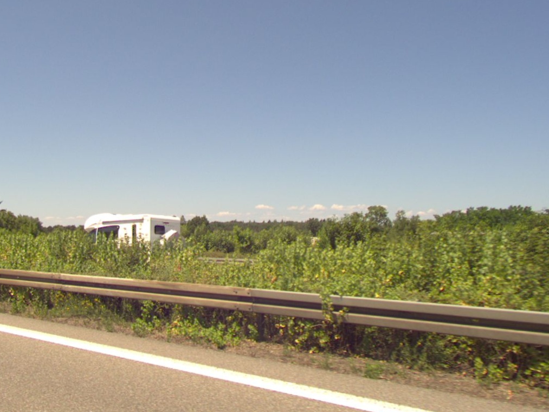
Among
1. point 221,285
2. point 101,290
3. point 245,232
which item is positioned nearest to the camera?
point 221,285

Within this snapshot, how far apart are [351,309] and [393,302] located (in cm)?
61

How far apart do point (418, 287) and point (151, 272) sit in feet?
14.0

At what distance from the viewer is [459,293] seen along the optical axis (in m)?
6.94

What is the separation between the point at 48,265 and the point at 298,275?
6.20 m

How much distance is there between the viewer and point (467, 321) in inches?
226

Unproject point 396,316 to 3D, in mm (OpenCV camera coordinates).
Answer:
(1244, 1137, 5981)

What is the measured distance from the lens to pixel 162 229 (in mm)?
24773

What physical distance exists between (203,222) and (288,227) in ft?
49.3

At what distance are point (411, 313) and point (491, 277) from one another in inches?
51.9

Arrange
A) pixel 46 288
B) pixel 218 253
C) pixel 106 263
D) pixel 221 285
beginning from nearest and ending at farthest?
pixel 221 285, pixel 46 288, pixel 106 263, pixel 218 253

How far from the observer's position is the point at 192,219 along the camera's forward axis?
24.5m

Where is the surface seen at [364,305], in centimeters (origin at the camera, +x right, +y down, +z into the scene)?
(95, 106, 614)

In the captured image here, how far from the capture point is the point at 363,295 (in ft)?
20.7

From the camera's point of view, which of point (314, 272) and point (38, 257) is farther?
point (38, 257)

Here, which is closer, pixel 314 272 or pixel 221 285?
pixel 221 285

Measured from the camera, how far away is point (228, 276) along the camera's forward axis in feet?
28.4

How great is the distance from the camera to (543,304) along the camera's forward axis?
5548 mm

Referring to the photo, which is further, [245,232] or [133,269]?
[245,232]

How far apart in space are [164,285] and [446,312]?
3713 millimetres

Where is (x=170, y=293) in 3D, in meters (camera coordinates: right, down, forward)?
(-1.50, 1.22, 7.64)

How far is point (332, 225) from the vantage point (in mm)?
36319

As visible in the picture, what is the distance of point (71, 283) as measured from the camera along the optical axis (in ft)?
28.9
